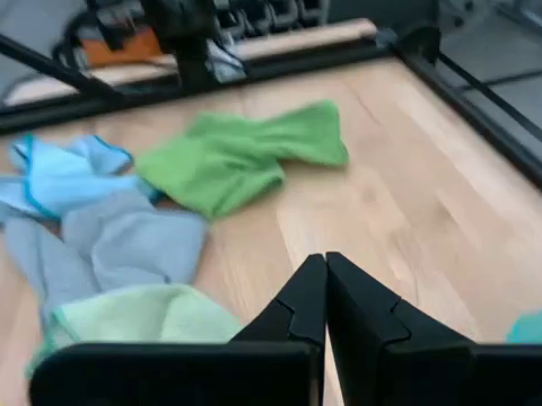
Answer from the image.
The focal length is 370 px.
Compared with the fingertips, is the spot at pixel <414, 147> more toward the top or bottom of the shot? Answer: top
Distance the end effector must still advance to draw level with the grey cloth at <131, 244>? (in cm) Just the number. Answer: 24.1
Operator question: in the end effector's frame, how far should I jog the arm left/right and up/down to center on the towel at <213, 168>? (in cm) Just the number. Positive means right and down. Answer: (-10.0, 5.9)
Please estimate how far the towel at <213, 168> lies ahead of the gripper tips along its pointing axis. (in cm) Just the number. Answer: 33.8
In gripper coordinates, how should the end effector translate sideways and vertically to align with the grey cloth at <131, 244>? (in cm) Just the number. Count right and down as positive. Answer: (-17.0, 11.3)
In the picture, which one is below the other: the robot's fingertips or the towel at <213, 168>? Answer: the robot's fingertips
